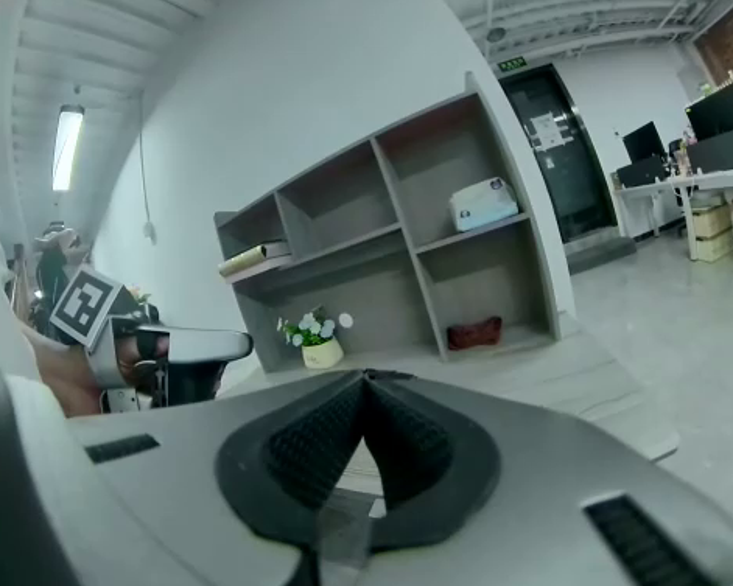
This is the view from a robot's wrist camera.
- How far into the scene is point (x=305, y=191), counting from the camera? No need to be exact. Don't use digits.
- Six hundred seventy-nine millimetres
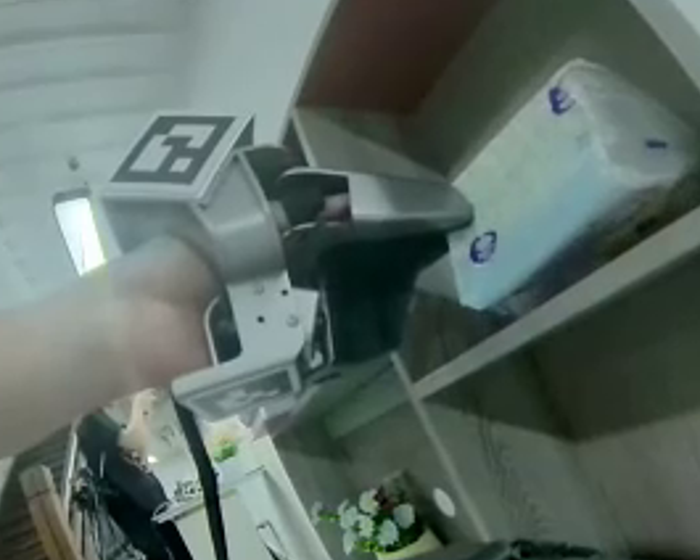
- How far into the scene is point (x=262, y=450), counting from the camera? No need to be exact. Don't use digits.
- One thousand nine hundred ten millimetres
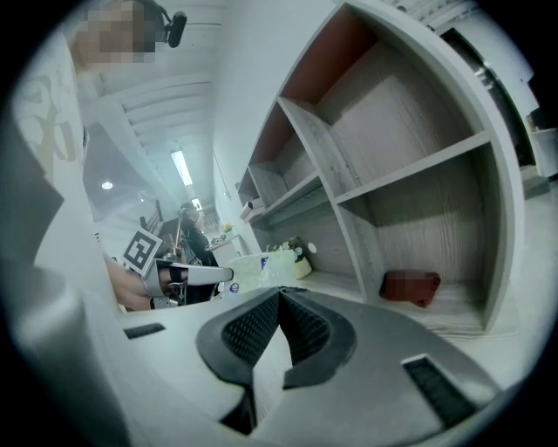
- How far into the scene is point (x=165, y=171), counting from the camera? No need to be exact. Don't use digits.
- Two thousand ninety-six millimetres
